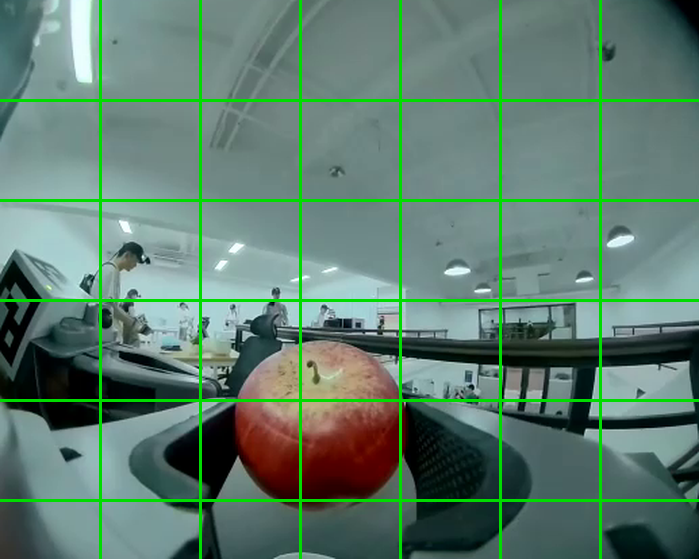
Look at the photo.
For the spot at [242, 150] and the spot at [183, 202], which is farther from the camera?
spot at [242, 150]

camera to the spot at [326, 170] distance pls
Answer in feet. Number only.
11.0

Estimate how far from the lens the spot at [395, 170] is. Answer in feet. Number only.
10.9

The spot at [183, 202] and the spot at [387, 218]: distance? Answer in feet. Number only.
13.0

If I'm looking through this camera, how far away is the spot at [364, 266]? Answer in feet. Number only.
14.2

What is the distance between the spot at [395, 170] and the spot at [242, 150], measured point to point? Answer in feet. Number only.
8.1

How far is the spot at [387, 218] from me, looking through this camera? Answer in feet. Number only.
15.2

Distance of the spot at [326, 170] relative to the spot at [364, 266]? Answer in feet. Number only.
6.6

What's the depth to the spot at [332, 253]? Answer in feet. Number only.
12.3

